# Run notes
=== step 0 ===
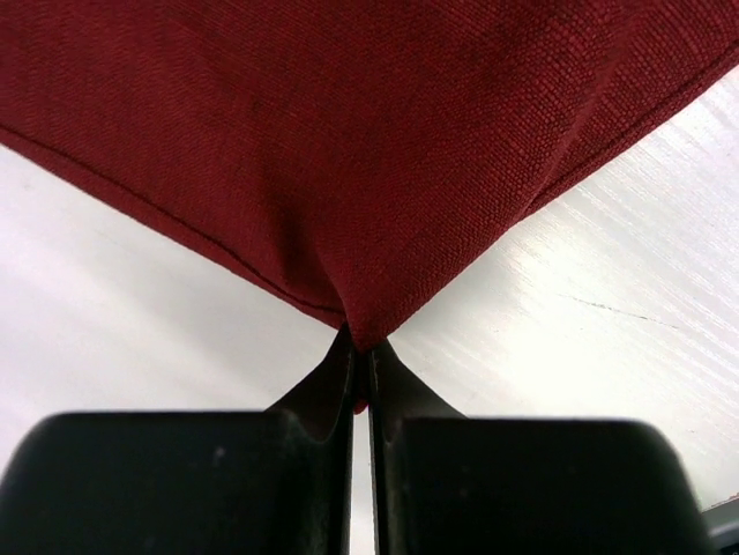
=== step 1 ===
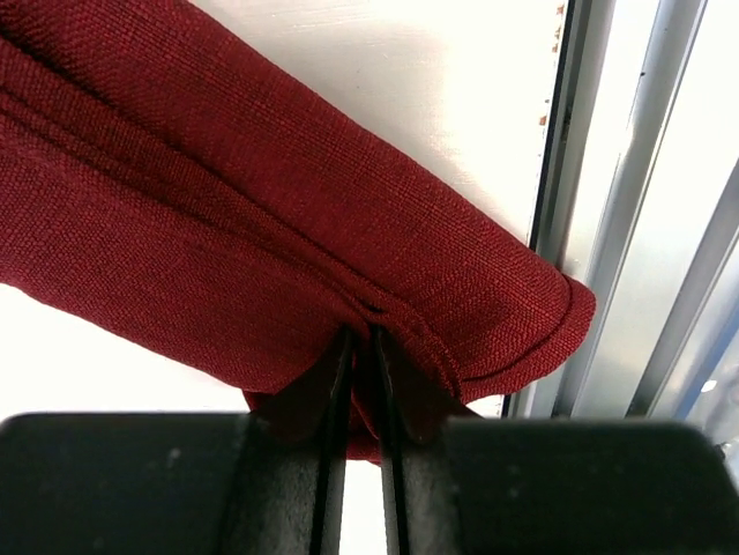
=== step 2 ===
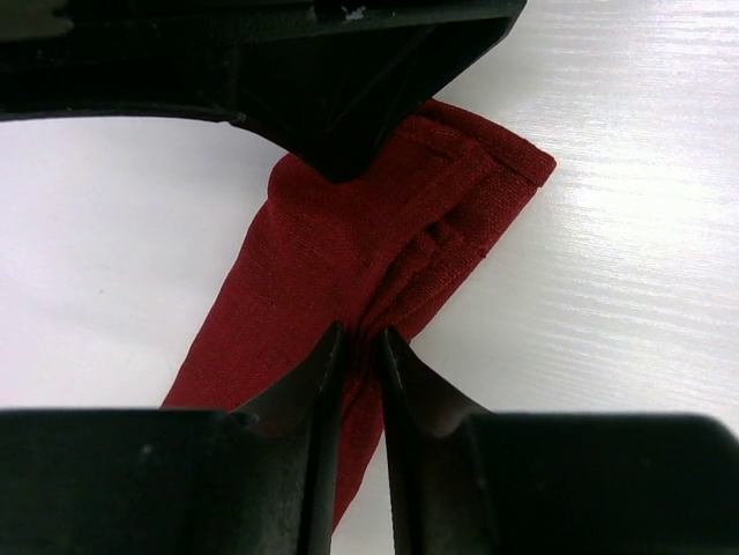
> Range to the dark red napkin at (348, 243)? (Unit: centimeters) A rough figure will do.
Looking through the camera, the dark red napkin at (348, 243) is about 16 cm away.
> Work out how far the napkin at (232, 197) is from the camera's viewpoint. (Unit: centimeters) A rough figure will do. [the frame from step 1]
The napkin at (232, 197) has a depth from the camera of 11 cm.
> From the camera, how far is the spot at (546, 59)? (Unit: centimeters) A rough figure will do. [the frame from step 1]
From where the picture was taken, the spot at (546, 59) is about 10 cm away.
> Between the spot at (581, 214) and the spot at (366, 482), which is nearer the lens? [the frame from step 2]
Comparing the spot at (366, 482) and the spot at (581, 214), the smaller distance from the camera belongs to the spot at (581, 214).
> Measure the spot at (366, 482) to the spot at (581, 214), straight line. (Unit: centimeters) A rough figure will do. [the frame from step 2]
The spot at (581, 214) lies at a distance from the spot at (366, 482) of about 13 cm.
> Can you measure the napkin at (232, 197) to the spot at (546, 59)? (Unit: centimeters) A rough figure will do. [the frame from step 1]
The real-world distance between the napkin at (232, 197) and the spot at (546, 59) is approximately 8 cm.
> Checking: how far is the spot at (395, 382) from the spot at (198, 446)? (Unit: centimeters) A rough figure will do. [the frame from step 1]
Taking depth into account, the spot at (395, 382) and the spot at (198, 446) are 7 cm apart.
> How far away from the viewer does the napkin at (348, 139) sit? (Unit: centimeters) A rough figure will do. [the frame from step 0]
The photo places the napkin at (348, 139) at a depth of 12 cm.
